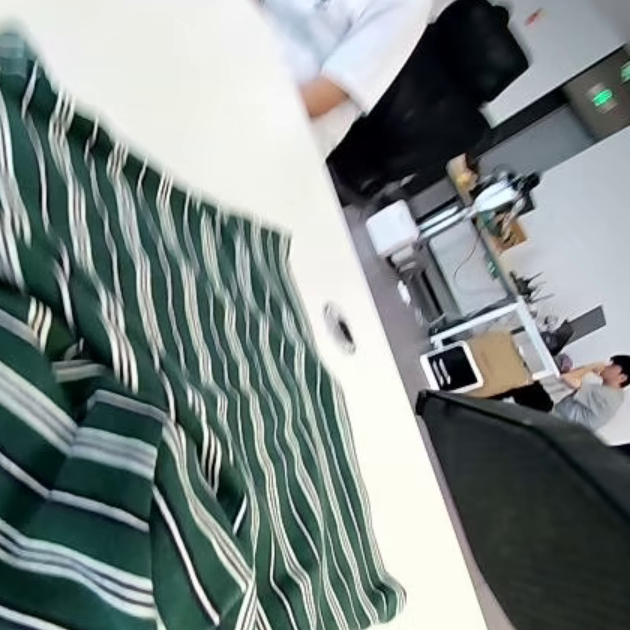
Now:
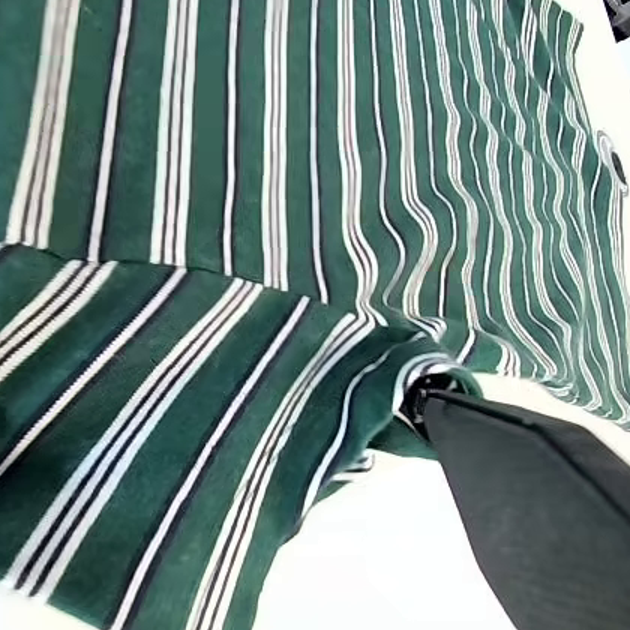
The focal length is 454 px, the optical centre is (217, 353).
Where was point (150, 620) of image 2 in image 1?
out of view
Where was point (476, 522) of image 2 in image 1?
on the gripper
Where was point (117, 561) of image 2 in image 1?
out of view
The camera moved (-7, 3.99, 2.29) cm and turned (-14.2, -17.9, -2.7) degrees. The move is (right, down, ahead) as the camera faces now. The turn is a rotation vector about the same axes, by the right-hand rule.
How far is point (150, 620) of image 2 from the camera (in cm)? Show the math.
Match in image 1: out of view, so can't triangulate
Depth ≈ 10.7 cm
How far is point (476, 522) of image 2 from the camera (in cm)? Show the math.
Match in image 1: it moves with the camera, so can't triangulate
Depth ≈ 7.9 cm
